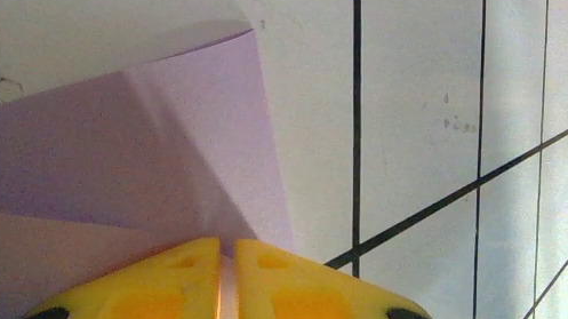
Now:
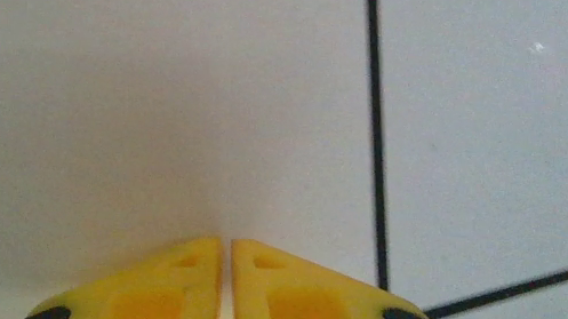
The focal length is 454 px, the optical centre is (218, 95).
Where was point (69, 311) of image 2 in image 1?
on the gripper
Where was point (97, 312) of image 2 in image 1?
on the gripper
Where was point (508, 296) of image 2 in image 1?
out of view
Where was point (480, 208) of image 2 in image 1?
out of view
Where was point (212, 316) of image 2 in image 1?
on the gripper
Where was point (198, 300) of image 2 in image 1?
on the gripper
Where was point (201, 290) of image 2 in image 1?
on the gripper
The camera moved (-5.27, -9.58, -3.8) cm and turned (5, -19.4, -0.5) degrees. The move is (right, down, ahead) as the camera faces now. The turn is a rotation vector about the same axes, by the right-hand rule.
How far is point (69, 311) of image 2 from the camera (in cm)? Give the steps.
Match in image 1: it moves with the camera, so can't triangulate
Depth ≈ 6.3 cm
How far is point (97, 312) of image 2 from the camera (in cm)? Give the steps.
Match in image 1: it moves with the camera, so can't triangulate
Depth ≈ 6.3 cm
